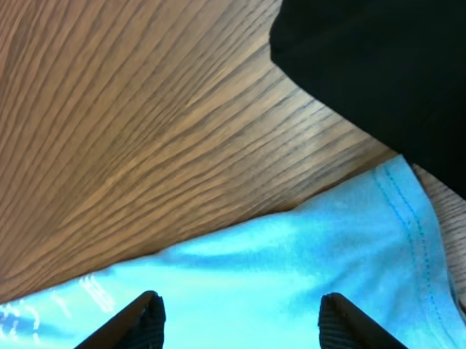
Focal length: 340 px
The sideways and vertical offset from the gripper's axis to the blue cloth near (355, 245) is 6 cm right and 4 cm down.
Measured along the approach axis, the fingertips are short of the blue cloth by 8 cm.
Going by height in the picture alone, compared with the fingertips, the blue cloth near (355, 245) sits higher.
